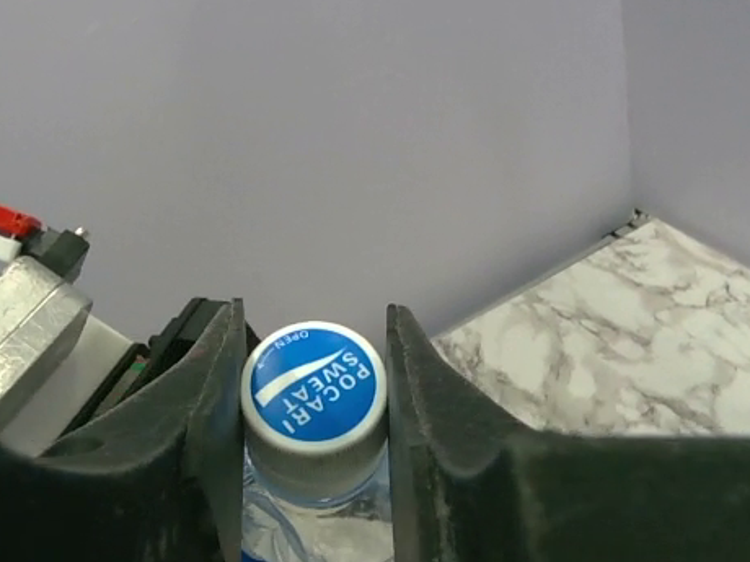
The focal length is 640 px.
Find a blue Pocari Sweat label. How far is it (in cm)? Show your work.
Position in the image: (312, 383)
Edge pixels: (313, 329), (313, 440)
Apparent size = 440 - 329 = 111 px
Actual size ≈ 2.1 cm
Distance = focal length × actual size / apparent size = 640 × 2.1 / 111 = 12.1 cm
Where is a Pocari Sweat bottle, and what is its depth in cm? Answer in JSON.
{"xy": [317, 486], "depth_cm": 11.4}
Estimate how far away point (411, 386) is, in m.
0.094
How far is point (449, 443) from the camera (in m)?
0.072
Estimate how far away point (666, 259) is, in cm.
83.1
